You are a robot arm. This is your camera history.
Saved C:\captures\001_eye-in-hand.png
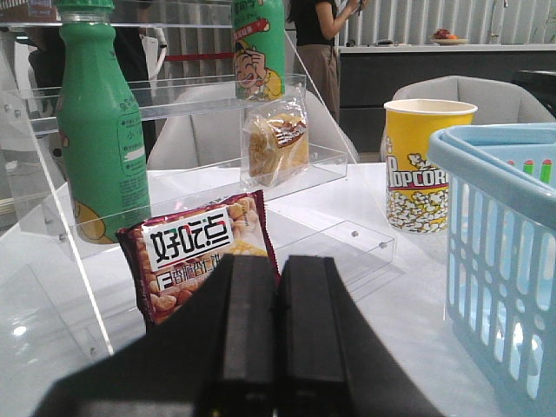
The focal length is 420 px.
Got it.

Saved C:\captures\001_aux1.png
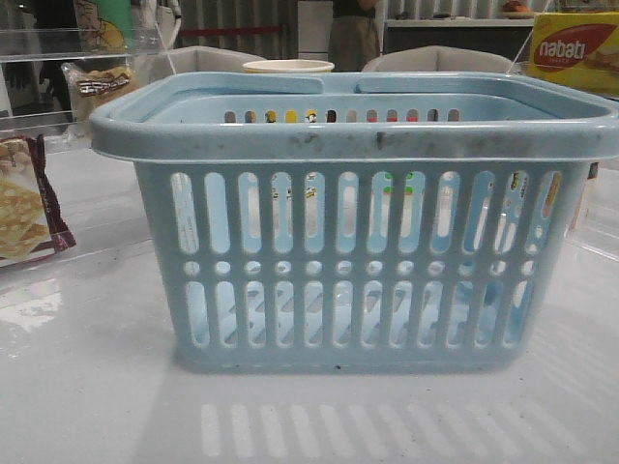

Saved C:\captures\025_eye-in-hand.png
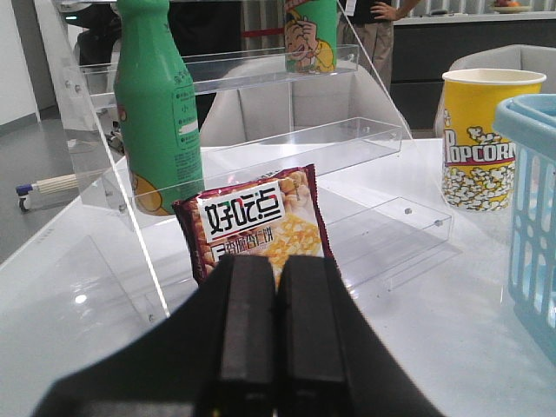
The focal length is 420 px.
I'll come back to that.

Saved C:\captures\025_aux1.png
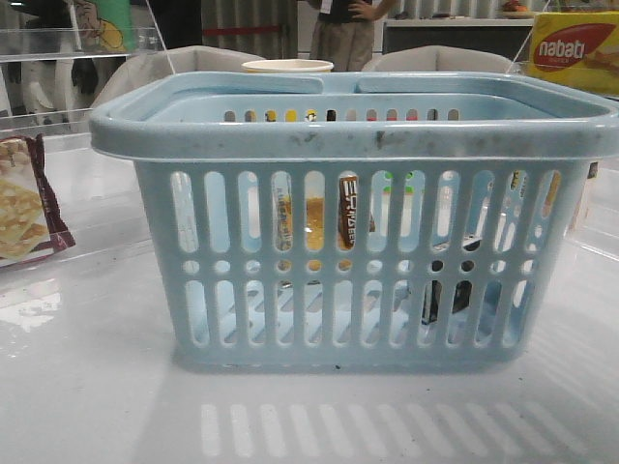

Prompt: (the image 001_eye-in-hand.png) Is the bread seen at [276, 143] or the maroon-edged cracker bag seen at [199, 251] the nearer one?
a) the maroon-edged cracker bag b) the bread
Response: a)

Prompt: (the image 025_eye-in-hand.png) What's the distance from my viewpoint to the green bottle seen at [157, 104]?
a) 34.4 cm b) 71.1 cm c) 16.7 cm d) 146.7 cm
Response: a)

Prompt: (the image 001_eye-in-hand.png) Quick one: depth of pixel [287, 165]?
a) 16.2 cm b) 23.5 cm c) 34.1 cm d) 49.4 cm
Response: d)

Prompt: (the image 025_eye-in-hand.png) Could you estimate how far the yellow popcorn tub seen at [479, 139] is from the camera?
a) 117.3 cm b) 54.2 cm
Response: b)

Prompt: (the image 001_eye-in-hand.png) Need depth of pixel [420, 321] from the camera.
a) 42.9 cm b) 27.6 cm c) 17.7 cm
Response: a)

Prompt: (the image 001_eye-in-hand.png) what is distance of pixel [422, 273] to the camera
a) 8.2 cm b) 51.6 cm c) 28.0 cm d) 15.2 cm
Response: b)

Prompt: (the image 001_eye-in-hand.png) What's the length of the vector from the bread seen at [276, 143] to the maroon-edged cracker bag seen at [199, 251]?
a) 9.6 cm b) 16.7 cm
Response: b)

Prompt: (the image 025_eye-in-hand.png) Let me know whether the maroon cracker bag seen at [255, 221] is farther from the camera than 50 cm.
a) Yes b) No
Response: b)

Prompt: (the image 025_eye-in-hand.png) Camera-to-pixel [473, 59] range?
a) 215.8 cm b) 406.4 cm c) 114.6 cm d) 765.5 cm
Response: c)

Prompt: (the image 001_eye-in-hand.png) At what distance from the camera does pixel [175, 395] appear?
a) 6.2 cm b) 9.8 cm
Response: a)

